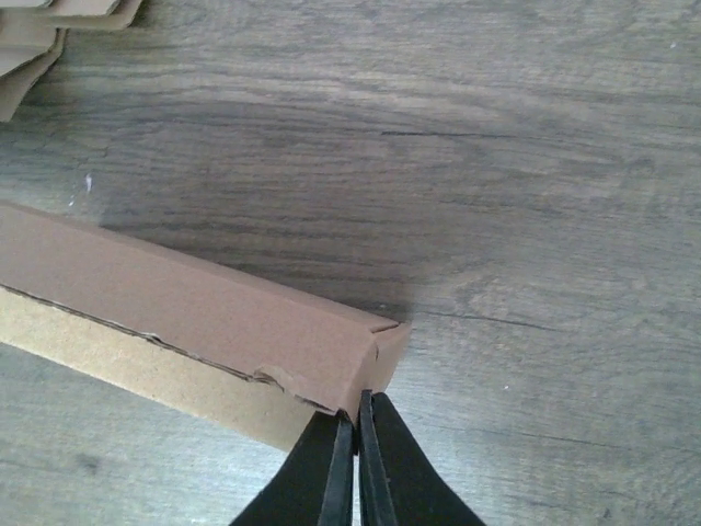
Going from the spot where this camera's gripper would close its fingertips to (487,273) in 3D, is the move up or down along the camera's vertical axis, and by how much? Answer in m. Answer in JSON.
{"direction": "up", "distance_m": 0.029}

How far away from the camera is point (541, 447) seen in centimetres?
22.9

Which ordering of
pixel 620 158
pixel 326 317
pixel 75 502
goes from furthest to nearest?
pixel 75 502, pixel 620 158, pixel 326 317

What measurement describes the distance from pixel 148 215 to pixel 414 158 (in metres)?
0.167

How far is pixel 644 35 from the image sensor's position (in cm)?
23.8

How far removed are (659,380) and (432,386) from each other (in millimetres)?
119

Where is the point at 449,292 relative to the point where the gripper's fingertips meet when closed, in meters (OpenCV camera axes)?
(0.055, -0.018, 0.145)

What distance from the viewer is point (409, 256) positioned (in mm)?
245

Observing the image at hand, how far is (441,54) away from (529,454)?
0.232 meters

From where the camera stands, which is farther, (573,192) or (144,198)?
(144,198)

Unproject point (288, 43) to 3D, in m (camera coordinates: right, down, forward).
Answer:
(-0.037, -0.136, 0.263)

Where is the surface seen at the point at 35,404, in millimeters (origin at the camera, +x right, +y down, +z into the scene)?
(-196, 89, 264)

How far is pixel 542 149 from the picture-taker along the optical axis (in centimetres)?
24.0

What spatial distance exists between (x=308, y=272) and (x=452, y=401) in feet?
0.358

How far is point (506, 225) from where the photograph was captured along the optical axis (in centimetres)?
23.9

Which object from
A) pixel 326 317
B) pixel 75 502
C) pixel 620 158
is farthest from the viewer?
pixel 75 502

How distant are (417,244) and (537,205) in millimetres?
70

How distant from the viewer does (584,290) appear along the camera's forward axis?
232 millimetres

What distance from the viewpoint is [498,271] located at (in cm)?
23.8

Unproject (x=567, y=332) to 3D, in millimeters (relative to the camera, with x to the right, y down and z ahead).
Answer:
(120, 38, 231)

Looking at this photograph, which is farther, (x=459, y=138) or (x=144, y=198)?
(x=144, y=198)

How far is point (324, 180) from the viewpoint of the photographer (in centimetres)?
25.4

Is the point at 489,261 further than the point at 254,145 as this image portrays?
No

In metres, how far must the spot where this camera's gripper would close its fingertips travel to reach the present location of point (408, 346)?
0.149

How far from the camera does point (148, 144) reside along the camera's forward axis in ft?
0.882

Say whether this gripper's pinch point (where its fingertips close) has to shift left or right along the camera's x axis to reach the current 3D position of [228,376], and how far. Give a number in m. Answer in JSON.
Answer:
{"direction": "left", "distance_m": 0.029}

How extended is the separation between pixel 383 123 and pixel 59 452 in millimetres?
281
